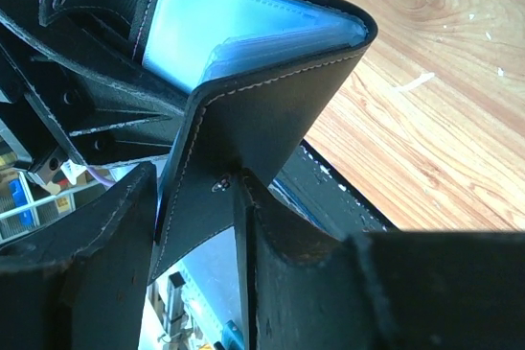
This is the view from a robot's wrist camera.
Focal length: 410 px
In the left-right direction, how far is the card holder located at column 255, row 108 from the fingers? Tell me briefly.
18 mm right, approximately.
Give me the depth of the card holder located at column 255, row 108. Tell me briefly.
About 109 mm.
